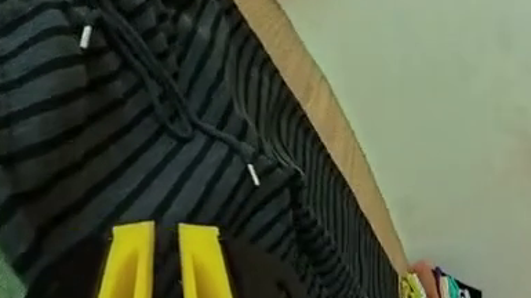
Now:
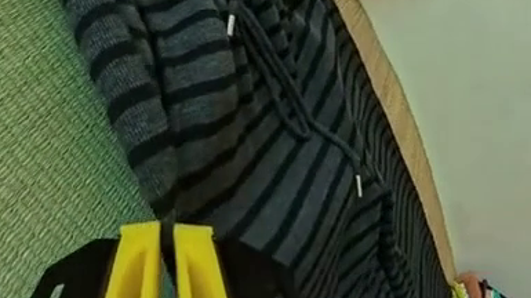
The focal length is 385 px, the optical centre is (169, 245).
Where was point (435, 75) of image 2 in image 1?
[359, 67]
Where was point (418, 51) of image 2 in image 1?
[339, 45]
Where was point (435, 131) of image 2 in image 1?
[366, 124]
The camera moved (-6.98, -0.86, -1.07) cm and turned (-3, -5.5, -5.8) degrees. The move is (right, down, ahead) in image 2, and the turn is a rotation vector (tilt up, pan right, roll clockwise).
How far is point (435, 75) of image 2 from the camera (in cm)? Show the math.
In image 1: (359, 67)
Lens distortion: too large to triangulate
Depth by eye ≈ 79.9 cm
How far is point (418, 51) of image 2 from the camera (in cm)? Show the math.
In image 1: (339, 45)
Lens distortion: too large to triangulate
Depth by eye ≈ 78.0 cm
